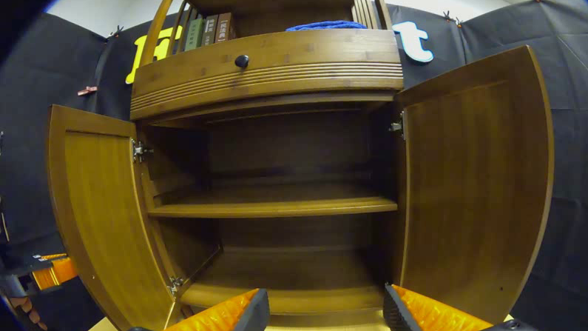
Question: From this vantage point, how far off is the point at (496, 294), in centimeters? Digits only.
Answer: 13.6

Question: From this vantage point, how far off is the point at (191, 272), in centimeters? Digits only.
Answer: 57.8

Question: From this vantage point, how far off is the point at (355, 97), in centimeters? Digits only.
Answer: 39.0

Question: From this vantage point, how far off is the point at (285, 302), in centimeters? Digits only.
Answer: 50.9

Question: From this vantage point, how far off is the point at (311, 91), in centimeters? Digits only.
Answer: 39.0

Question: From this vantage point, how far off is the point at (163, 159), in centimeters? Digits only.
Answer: 53.4

